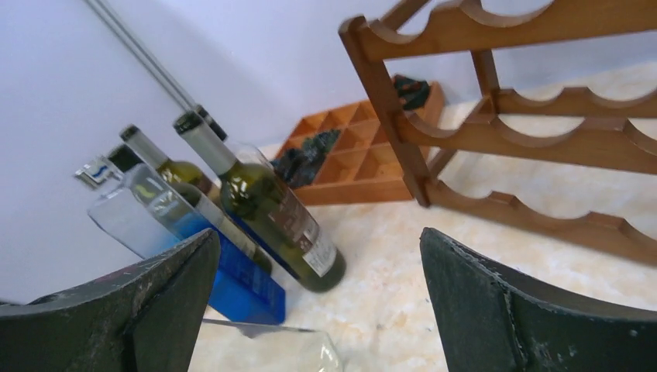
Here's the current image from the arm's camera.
**Want the rack seen at (605,143) closer to the image centre? Push it from which side, right or left?**
right

**Fill the blank with right or left so the sentence is correct for the camera view: 'The gripper is not to the ___ of the bottle seen at (263,205).'**
left

